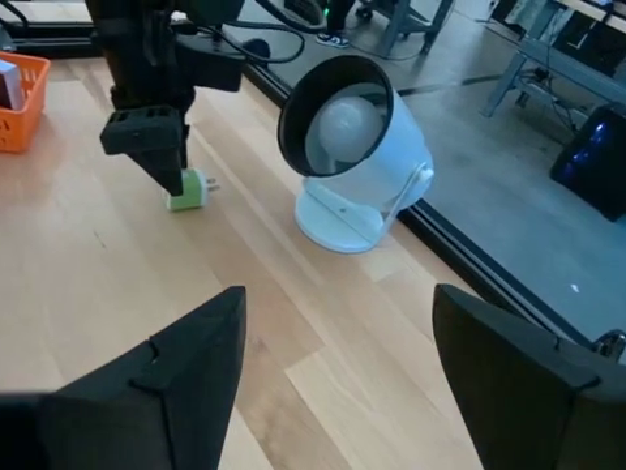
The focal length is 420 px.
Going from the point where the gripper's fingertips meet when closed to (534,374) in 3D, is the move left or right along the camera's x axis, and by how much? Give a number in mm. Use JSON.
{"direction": "right", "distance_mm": 27}

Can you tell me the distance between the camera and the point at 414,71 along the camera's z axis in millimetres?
3323

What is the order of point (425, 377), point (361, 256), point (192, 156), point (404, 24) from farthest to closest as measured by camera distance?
point (404, 24) > point (192, 156) > point (361, 256) > point (425, 377)

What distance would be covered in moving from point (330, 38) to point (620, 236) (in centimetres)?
239.6

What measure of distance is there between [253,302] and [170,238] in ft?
0.343

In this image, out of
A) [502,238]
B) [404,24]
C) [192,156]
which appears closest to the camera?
[192,156]

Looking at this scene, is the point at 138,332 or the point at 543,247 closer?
the point at 138,332

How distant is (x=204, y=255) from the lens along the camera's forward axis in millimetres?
402

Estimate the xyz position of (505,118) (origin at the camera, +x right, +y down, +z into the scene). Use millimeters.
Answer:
(1417, -861, 3132)

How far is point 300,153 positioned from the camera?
396mm

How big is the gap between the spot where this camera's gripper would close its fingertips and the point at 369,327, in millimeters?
297

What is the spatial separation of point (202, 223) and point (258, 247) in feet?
0.205

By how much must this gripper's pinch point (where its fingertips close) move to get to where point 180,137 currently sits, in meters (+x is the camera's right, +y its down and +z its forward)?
(-0.109, -0.091, 0.209)

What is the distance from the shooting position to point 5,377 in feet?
0.923

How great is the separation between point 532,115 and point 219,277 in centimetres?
344.0

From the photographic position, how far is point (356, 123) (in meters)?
0.361

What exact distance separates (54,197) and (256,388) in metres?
0.267

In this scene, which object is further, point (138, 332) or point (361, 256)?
point (361, 256)

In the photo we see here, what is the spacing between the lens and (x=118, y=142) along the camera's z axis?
0.301 m

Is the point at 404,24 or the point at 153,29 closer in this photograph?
the point at 153,29

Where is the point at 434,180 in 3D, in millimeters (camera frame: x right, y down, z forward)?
(650, -290, 2274)

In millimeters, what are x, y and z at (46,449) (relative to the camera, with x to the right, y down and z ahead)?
(-23, 18, 36)

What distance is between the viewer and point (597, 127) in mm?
2425

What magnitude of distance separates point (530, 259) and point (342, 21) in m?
2.419

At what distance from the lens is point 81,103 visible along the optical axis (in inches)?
20.29

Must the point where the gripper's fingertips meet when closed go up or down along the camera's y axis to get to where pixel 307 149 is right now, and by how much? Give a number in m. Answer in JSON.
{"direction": "up", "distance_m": 0.099}

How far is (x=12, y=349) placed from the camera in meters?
0.295
